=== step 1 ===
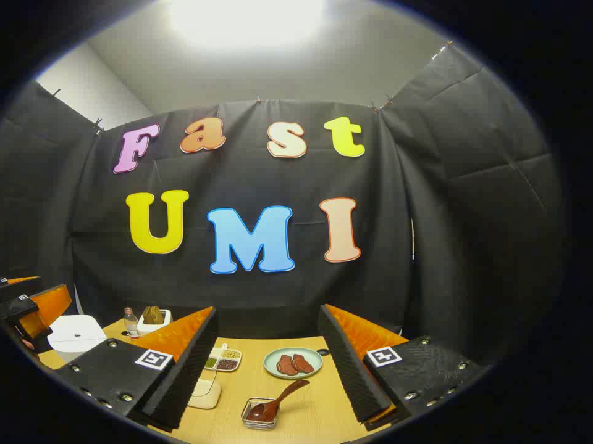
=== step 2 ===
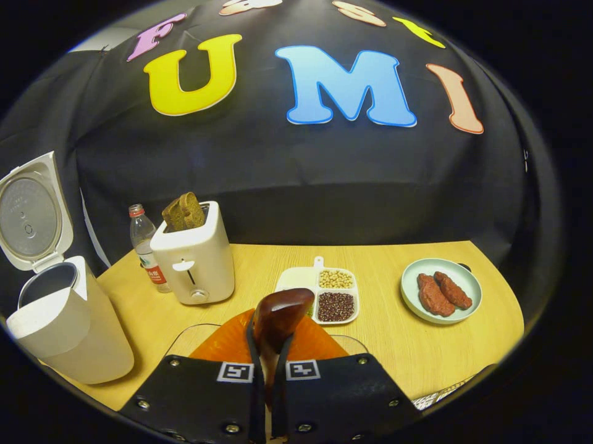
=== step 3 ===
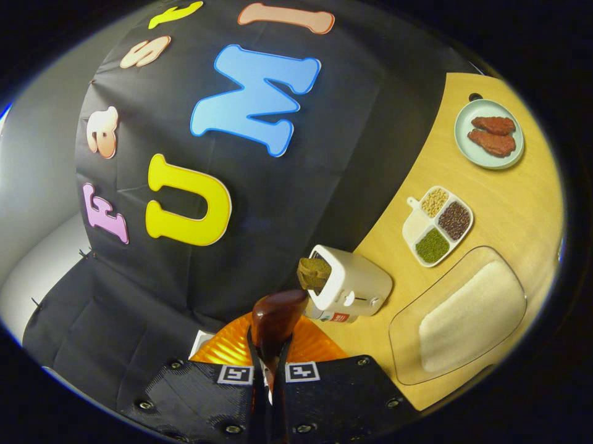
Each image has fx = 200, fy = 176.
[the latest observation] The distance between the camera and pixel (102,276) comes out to six hundred fourteen millimetres.
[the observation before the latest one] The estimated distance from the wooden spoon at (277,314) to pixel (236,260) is four hundred thirty-nine millimetres.
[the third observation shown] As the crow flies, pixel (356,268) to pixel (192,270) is six hundred four millimetres.
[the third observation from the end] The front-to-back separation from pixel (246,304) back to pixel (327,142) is one hundred twenty-five millimetres.
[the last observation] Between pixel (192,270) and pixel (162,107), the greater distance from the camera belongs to pixel (192,270).
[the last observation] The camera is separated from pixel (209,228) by six hundred four millimetres.
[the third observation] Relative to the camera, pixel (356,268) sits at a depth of four hundred ten millimetres.
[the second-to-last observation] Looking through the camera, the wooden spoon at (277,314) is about eighty-two millimetres away.
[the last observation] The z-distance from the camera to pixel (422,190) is four hundred sixty-two millimetres.
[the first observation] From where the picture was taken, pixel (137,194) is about six hundred ninety-four millimetres away.
